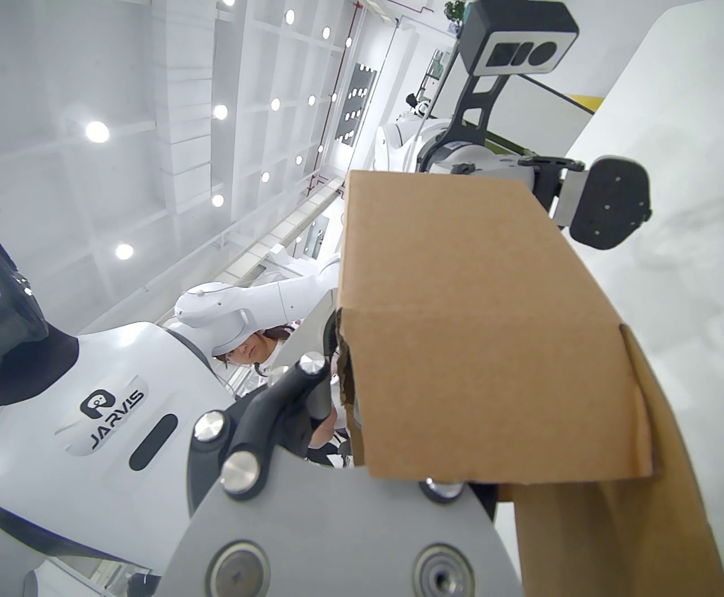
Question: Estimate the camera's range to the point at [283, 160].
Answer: ~586 cm.

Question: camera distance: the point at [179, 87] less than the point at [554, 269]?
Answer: No.

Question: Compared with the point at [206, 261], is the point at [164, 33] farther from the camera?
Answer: No.

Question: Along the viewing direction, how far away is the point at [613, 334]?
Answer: ~7 cm.

